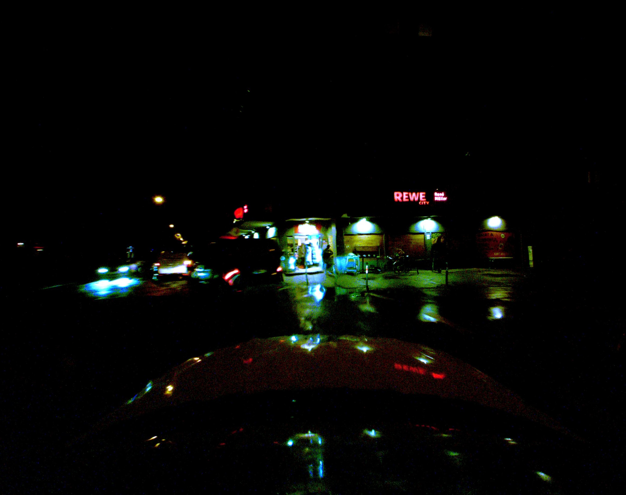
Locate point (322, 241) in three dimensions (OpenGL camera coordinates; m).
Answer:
(0.35, 0.29, -15.83)

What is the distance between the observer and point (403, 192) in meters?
13.2

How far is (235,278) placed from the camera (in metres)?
6.65

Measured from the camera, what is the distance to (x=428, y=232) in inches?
602

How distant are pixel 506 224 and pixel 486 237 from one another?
1.65m

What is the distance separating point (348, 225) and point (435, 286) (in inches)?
275

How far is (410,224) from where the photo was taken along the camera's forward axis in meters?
15.2

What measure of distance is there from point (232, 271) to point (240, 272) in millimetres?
218

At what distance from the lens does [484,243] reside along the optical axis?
15.5m

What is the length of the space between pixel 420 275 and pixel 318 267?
7.26 metres

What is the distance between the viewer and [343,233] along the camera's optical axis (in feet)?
48.5

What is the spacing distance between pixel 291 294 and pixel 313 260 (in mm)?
4408

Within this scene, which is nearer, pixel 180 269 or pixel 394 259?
pixel 394 259

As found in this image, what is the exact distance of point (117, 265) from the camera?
18587 millimetres

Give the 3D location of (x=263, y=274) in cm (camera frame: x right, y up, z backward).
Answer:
(-164, -85, -715)

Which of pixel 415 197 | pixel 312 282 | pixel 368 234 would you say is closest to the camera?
pixel 312 282

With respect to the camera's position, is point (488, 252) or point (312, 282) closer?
point (312, 282)

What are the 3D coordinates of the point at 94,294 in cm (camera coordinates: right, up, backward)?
(-916, -193, -961)

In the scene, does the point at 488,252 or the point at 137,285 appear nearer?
the point at 137,285

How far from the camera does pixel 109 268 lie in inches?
711

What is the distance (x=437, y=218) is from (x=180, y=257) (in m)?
17.0

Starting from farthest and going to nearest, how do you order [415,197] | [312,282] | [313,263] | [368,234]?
1. [313,263]
2. [368,234]
3. [415,197]
4. [312,282]

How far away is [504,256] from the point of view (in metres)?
15.6
